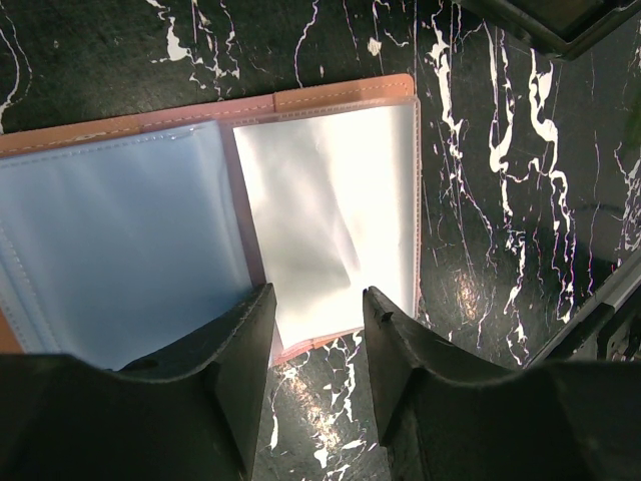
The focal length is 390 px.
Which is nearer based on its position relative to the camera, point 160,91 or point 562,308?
point 160,91

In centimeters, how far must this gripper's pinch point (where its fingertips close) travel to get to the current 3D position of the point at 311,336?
2.4

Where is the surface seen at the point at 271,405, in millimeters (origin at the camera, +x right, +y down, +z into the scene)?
(-22, 72, 173)

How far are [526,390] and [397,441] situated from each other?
5.7 cm

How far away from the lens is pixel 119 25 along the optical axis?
107 millimetres

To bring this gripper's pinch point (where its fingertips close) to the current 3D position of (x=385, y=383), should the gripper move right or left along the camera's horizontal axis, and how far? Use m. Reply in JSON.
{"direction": "right", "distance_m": 0.019}

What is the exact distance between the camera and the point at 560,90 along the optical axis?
0.228 metres

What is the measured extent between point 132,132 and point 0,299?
57 mm

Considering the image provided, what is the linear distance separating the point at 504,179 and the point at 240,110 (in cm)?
16.3

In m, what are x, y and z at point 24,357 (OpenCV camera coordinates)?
(-0.026, 0.010, 0.034)

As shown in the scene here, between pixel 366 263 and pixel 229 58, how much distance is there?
8.8 centimetres

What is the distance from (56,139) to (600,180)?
0.333 metres

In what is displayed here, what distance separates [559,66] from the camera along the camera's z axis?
222mm

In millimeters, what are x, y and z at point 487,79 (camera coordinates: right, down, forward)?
(82, -82, 192)

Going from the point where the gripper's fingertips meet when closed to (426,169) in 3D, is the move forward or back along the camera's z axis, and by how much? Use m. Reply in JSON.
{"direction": "forward", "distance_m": 0.037}

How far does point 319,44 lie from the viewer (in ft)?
0.461

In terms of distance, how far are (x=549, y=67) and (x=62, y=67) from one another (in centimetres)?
23.3

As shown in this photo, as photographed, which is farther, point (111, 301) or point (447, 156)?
point (447, 156)

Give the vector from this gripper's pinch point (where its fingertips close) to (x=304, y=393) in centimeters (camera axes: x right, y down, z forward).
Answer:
(-0.6, 5.0, 3.3)

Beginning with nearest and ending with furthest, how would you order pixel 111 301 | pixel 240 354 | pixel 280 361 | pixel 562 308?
pixel 240 354, pixel 111 301, pixel 280 361, pixel 562 308

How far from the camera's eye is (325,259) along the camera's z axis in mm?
147

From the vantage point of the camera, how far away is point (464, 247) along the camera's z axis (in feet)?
0.715

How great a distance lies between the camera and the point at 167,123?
0.118m

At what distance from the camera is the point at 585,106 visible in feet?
0.814

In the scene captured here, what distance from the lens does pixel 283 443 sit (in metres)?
0.184

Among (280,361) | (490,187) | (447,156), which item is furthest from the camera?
(490,187)
